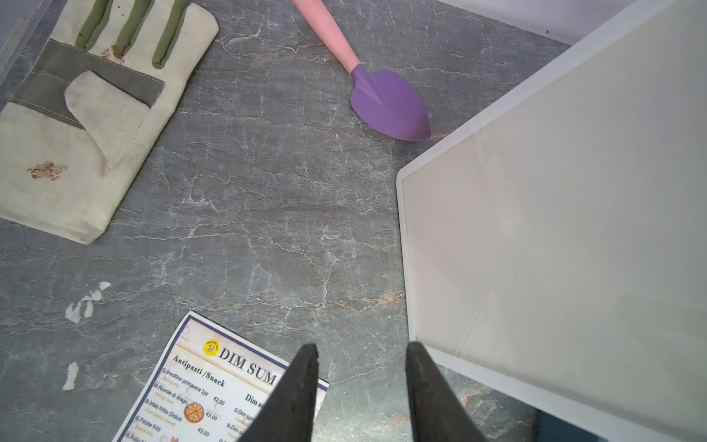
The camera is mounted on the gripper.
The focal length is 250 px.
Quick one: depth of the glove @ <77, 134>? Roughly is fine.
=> Around 24cm.
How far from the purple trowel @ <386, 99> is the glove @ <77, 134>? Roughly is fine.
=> Around 31cm.
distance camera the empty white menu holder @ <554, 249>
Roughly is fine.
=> Around 13cm.
